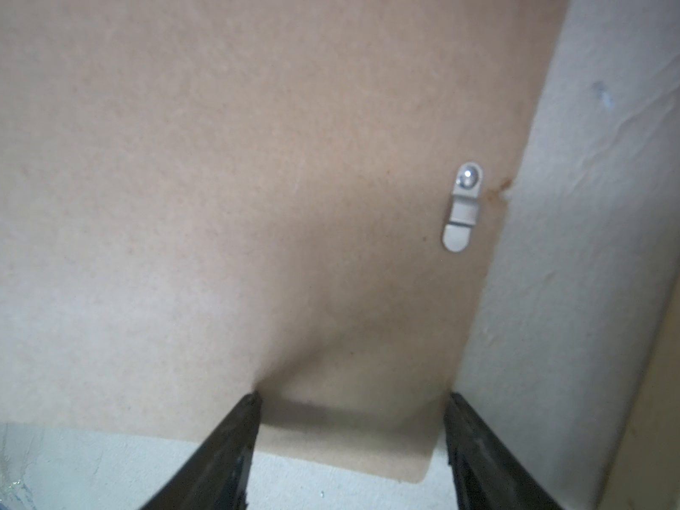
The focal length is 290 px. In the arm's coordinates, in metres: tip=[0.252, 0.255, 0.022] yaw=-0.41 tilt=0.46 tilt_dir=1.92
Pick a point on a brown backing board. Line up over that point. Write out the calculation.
Brown backing board: pixel (205, 162)
Spot straight below the gripper: (352, 406)
Gap right in the picture ≈ -0.037 m
Gap up in the picture ≈ 0.075 m
Picture right, in the arm's axes = (cos(yaw), sin(yaw)) = (cos(-0.41), sin(-0.41)) = (0.917, -0.399)
Picture up, in the arm's axes = (-sin(yaw), cos(yaw)) = (0.399, 0.917)
Move = gap right × picture right + gap up × picture up = -0.037 × (0.917, -0.399) + 0.075 × (0.399, 0.917) = (-0.004, 0.084) m
Goal = tip + move = (0.252, 0.255) + (-0.004, 0.084) = (0.248, 0.339) m
Distance to move = √((-0.004)² + 0.084²) = 0.084 m
Lined up already (within 0.02 m)? 0.084 ≥ 0.02, so no
